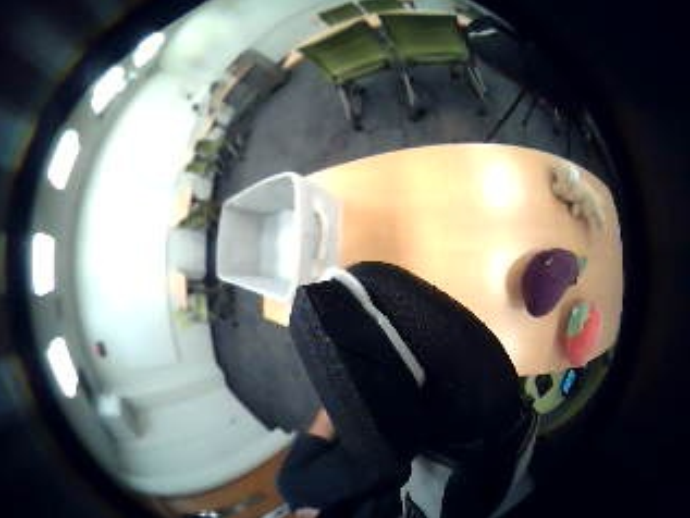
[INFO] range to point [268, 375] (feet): 5.2
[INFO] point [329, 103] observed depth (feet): 4.1
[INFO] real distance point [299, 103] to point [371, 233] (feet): 6.8
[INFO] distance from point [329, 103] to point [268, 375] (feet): 9.8
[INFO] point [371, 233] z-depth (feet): 1.2
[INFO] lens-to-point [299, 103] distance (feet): 4.6
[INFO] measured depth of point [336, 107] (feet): 4.0
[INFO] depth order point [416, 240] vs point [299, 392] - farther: point [299, 392]
